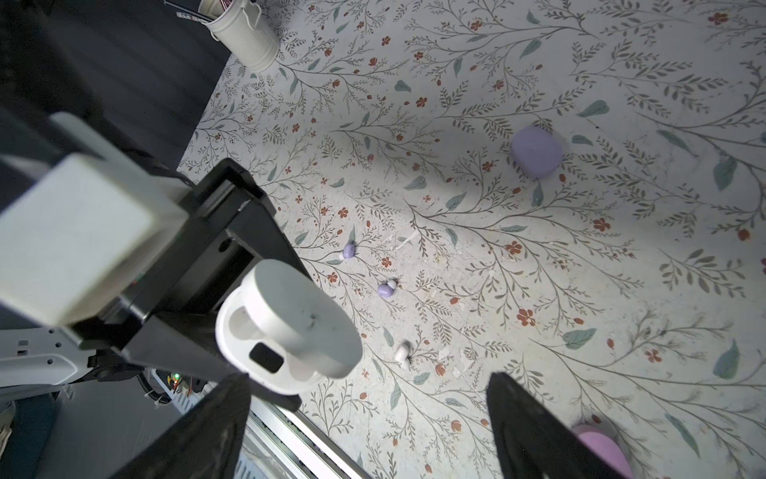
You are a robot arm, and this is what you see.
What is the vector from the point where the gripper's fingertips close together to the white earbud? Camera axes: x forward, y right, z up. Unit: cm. (24.1, 3.8, -8.6)
